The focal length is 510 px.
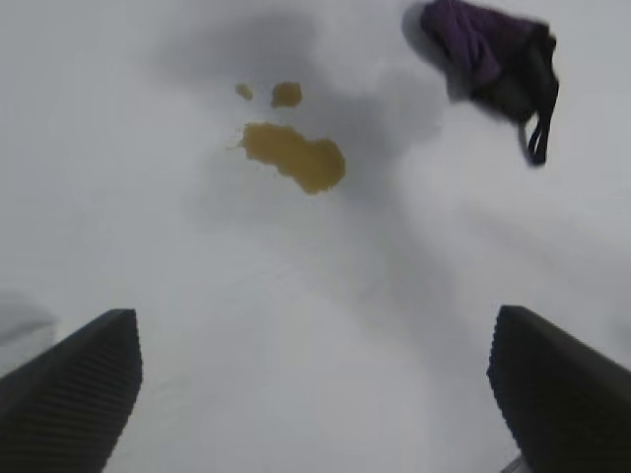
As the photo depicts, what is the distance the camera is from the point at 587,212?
1.382 ft

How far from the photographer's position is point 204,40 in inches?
13.08

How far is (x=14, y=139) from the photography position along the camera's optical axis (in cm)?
29.1

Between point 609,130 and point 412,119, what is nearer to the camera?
point 412,119

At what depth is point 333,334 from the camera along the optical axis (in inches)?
13.77

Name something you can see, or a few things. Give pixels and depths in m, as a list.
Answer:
- brown stain (294, 157): 0.347 m
- black rag (498, 59): 0.363 m

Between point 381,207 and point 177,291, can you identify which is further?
point 381,207

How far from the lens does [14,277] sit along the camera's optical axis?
0.942 ft

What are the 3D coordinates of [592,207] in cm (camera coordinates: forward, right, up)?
(42.3, 22.3, 1.3)

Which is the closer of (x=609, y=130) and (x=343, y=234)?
(x=343, y=234)

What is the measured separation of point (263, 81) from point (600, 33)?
0.984 ft

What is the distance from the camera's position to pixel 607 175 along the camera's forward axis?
0.43 m

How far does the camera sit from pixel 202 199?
326 mm

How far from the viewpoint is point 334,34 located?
0.36 metres

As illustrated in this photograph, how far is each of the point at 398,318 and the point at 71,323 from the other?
0.21 metres

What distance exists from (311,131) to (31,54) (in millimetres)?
173

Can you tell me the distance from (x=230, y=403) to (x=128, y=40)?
0.23 metres

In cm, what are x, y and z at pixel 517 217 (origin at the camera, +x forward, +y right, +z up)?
(39.9, 15.3, 0.5)
